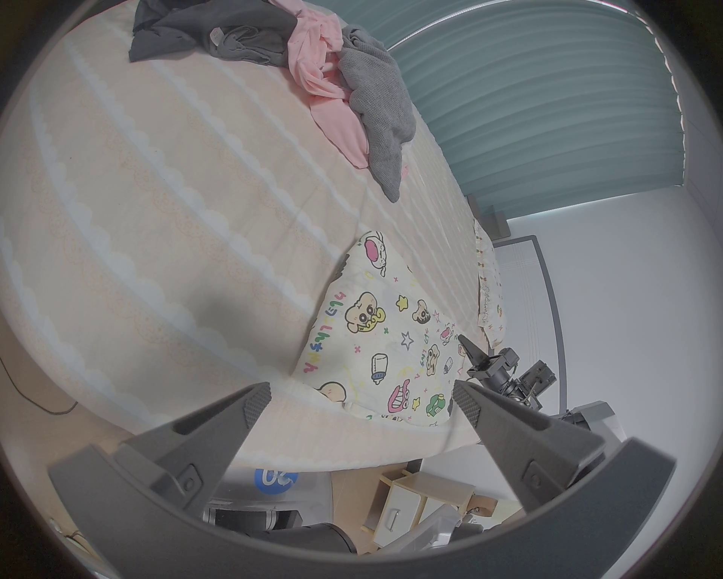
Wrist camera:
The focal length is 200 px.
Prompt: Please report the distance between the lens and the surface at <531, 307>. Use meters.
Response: About 1.009 meters from the camera.

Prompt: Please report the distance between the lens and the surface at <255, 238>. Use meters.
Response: About 0.163 meters from the camera.

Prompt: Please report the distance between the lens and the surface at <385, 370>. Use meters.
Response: About 0.208 meters from the camera.

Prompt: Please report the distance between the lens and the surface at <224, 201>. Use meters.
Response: About 0.144 meters from the camera.

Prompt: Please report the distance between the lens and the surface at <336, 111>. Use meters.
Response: About 0.226 meters from the camera.

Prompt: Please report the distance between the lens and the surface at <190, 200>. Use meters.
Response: About 0.121 meters from the camera.

